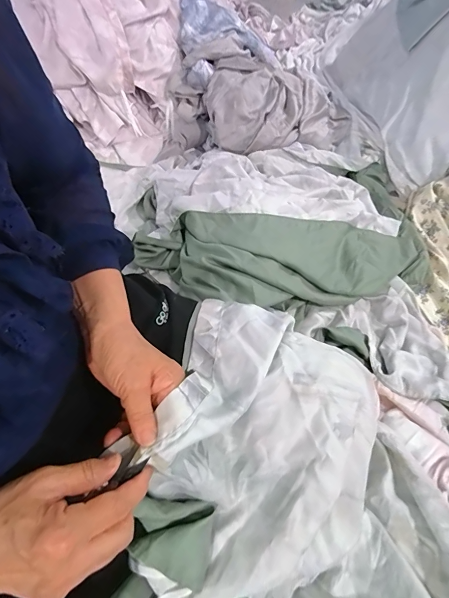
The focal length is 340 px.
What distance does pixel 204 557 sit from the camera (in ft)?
1.154

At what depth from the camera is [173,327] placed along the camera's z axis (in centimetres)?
40.9

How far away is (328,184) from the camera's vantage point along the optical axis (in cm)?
98.1

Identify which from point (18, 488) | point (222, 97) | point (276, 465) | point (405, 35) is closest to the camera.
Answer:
point (18, 488)

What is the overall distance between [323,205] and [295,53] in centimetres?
137.1

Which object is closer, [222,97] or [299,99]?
[222,97]

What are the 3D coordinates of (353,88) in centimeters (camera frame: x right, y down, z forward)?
(56.5, -91.8, 145.8)

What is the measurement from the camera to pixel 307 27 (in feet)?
6.384

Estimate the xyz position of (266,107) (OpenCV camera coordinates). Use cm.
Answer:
(13.4, -61.2, 107.1)

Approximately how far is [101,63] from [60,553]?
127.5 cm

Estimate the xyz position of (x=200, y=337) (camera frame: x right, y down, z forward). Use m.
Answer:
(-0.029, 0.045, 0.399)

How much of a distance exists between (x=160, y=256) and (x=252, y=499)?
2.057 feet

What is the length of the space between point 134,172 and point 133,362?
954mm

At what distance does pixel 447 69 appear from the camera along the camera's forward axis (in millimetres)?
1121

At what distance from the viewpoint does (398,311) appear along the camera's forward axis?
88.4cm

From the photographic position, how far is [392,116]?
3.928 ft

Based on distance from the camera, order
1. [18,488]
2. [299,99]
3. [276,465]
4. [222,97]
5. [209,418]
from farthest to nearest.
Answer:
1. [299,99]
2. [222,97]
3. [276,465]
4. [209,418]
5. [18,488]

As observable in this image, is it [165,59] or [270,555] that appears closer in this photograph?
[270,555]

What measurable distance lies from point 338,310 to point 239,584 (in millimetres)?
636

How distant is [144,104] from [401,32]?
1.072 metres

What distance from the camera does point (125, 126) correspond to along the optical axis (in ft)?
3.812

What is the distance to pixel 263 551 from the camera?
0.350 m

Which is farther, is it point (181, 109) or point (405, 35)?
point (405, 35)
